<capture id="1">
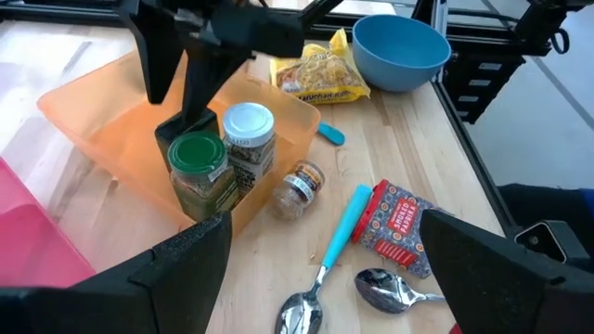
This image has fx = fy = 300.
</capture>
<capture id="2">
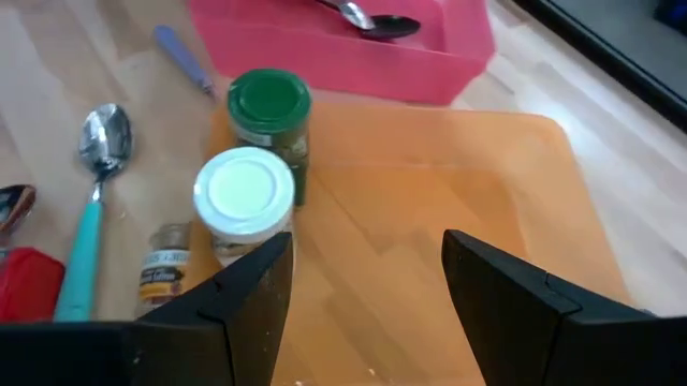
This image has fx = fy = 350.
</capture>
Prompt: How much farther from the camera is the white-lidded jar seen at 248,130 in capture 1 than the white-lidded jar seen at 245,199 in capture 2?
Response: 10 cm

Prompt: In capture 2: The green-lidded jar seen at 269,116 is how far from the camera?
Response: approx. 18 cm

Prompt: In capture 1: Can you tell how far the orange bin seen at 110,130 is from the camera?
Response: approx. 38 cm

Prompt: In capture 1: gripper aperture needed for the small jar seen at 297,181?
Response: approx. 4 cm

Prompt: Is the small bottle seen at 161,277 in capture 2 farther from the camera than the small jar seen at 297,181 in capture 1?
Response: no

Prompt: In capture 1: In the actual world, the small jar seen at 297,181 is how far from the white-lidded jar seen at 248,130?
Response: approx. 8 cm

